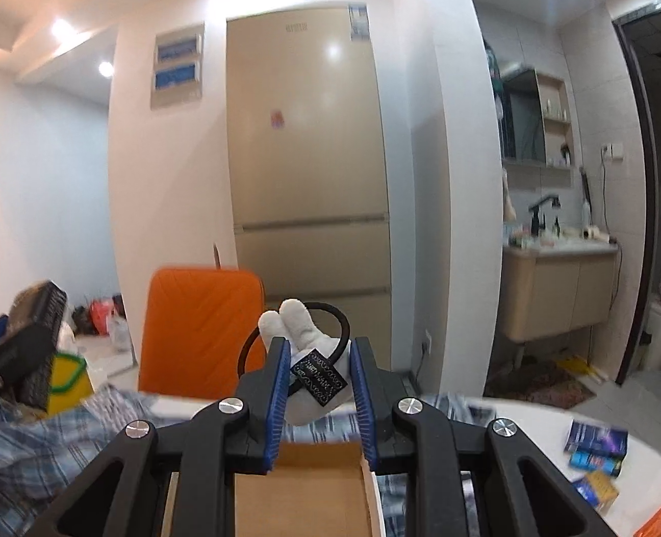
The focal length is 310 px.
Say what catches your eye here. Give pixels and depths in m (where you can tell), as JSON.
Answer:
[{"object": "orange packet", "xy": [657, 526]}, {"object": "box", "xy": [299, 508], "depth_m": 0.257}, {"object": "black tag", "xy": [306, 358], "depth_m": 0.119}]

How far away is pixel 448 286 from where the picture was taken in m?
1.155

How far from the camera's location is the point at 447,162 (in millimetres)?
1065

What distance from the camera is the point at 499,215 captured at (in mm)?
1088

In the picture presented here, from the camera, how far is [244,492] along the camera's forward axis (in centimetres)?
27.3

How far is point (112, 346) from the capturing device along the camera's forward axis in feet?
6.817

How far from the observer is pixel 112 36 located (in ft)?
4.320

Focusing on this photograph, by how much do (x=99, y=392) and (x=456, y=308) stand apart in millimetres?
1172

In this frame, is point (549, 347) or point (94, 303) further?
point (94, 303)

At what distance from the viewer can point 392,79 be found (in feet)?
4.518

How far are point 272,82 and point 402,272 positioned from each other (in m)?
1.099

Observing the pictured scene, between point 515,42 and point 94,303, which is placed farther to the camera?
point 94,303

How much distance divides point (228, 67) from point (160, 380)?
1002 millimetres

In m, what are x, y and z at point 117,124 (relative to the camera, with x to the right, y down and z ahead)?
(-1.217, -0.827, 1.354)

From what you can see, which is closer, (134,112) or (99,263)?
(134,112)

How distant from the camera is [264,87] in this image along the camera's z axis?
0.905m

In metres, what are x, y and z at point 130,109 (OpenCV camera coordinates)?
(-1.124, -0.899, 1.341)

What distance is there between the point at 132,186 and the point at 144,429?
179.7cm
